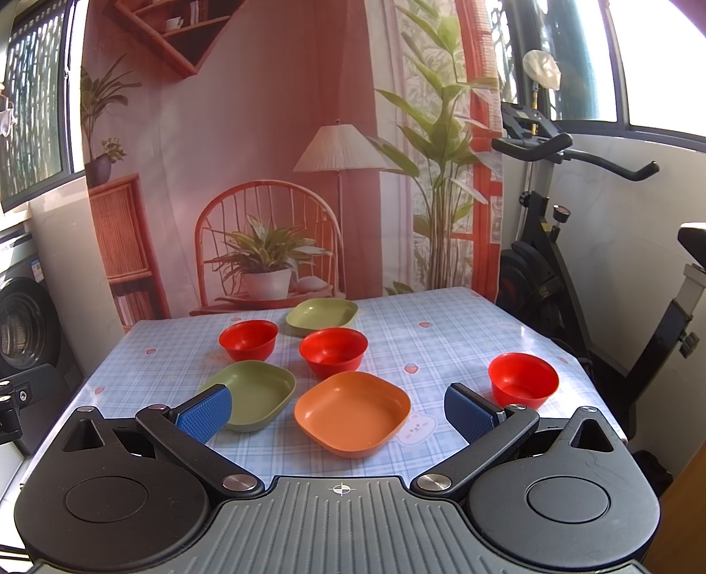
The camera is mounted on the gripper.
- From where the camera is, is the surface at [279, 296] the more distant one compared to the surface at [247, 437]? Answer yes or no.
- Yes.
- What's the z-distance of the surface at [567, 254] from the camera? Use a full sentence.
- From the viewpoint of this photo, the surface at [567, 254] is 103.8 centimeters away.
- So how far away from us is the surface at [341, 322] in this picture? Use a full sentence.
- Measured from the camera, the surface at [341, 322] is 73.0 centimeters away.
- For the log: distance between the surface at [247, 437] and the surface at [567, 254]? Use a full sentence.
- As the crow flies, the surface at [247, 437] to the surface at [567, 254] is 124.5 centimeters.
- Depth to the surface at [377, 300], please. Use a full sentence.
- The surface at [377, 300] has a depth from the camera of 82.4 centimeters.
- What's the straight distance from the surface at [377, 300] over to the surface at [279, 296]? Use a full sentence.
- The distance of the surface at [377, 300] from the surface at [279, 296] is about 29.1 centimeters.
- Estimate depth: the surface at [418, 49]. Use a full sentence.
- From where the picture was taken, the surface at [418, 49] is about 66.7 centimeters away.
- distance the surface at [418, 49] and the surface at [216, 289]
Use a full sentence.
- The distance of the surface at [418, 49] from the surface at [216, 289] is about 88.9 centimeters.
